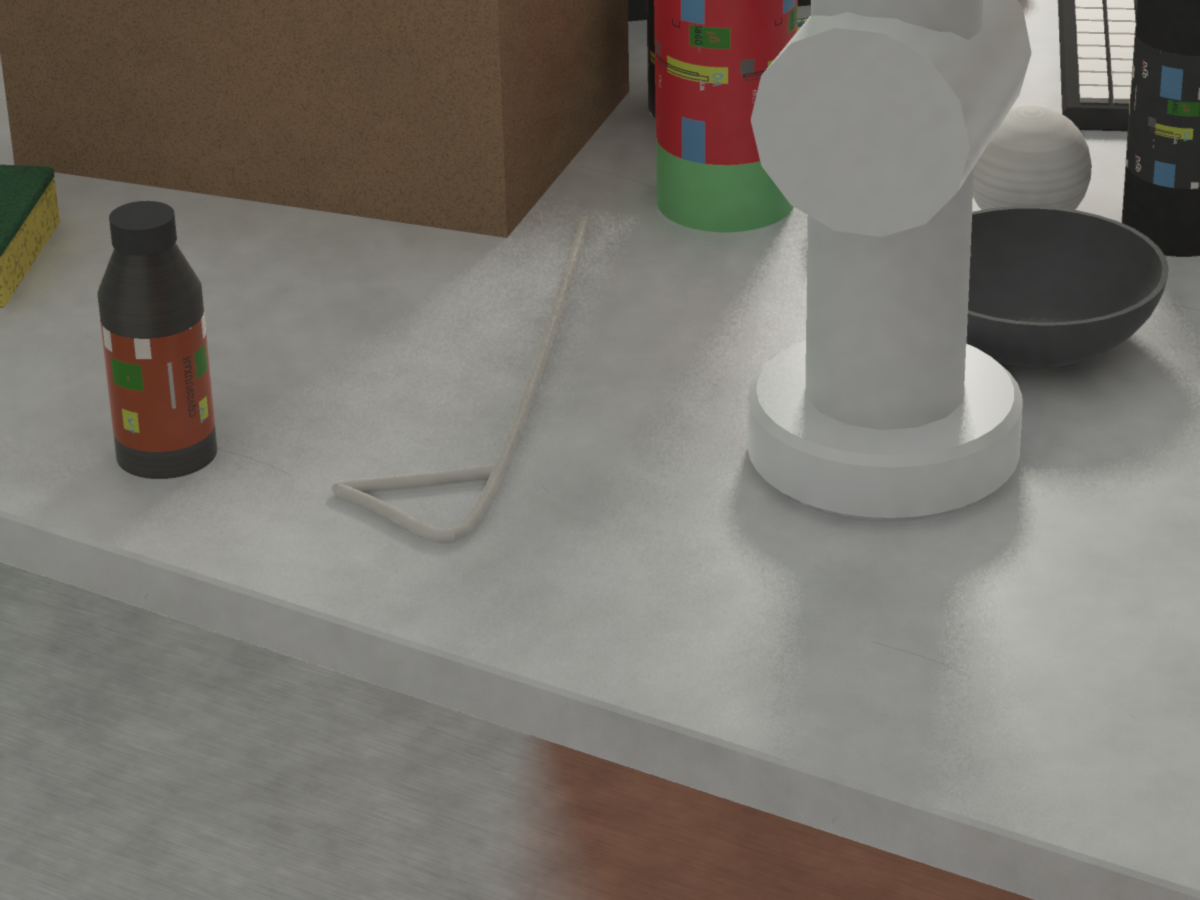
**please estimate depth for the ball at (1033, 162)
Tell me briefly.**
Depth: 1.66 metres.

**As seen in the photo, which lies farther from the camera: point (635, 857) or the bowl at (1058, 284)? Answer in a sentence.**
Point (635, 857) lies farther out.

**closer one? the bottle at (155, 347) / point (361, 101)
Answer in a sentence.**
It's the bottle at (155, 347).

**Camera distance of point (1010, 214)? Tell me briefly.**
About 1.63 metres.

